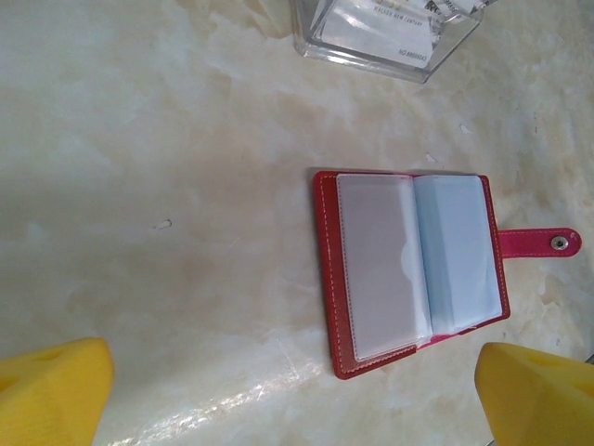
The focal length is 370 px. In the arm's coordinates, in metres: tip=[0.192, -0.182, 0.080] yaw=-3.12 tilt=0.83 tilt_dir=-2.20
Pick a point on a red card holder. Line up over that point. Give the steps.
Red card holder: at (555, 242)
Where the gripper would land: (201, 333)
Gap right in the image: about 0.241 m
Gap up in the image: about 0.052 m
Image right, in the arm's axes = (cos(yaw), sin(yaw)) = (cos(-3.12), sin(-3.12)) = (-1.000, -0.022)
Image up, in the arm's axes = (-sin(yaw), cos(yaw)) = (0.022, -1.000)
Move = gap right * image right + gap up * image up = 0.241 * (-1.000, -0.022) + 0.052 * (0.022, -1.000) = (-0.240, -0.057) m
Goal = tip + move = (0.192, -0.182) + (-0.240, -0.057) = (-0.048, -0.239) m
Length of the move = sqrt((-0.240)^2 + (-0.057)^2) = 0.247 m
Lined up already (within 0.02 m)? 0.247 >= 0.02, so no
